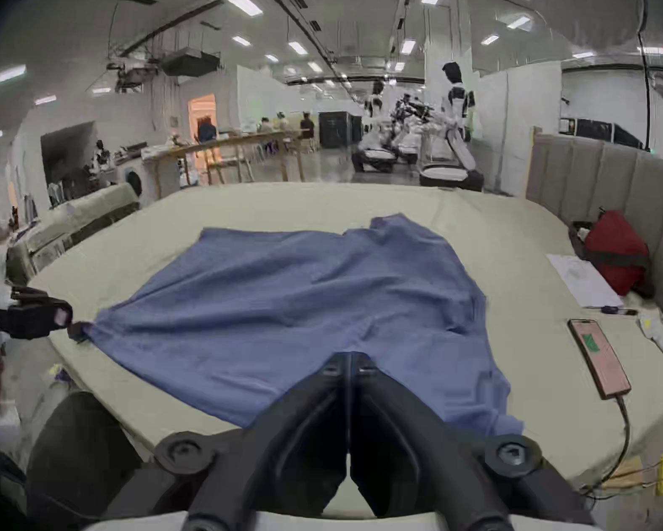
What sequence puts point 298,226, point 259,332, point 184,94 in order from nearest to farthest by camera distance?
point 259,332, point 298,226, point 184,94

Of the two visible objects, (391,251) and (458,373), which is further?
(391,251)

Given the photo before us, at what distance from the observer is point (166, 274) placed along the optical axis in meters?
0.434

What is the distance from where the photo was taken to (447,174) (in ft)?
6.990

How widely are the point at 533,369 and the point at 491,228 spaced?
48.3cm

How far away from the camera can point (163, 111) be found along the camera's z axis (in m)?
5.148

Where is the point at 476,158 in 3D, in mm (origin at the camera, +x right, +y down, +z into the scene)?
(2289, -1698, 3082)

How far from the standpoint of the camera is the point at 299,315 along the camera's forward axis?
33.1 cm

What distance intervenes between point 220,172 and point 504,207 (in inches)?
141.26

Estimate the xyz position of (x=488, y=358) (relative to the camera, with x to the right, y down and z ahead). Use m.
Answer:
(0.190, 0.117, 0.238)

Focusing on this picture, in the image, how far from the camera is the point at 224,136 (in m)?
1.951

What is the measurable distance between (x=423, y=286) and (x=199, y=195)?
3.930 feet

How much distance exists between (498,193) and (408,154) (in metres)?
2.137

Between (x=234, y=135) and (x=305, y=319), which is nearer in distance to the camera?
(x=305, y=319)

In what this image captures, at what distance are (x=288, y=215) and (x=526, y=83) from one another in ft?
10.381

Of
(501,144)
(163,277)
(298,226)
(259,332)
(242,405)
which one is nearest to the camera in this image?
(242,405)

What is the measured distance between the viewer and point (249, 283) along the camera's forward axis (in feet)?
1.311

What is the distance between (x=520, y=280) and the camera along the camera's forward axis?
371mm

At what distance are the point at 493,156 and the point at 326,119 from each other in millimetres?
6151

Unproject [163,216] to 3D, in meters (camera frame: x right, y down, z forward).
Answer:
(-0.724, -0.197, 0.852)

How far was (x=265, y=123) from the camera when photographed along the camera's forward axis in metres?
5.584

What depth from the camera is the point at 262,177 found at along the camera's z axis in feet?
13.126

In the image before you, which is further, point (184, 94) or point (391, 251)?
point (184, 94)
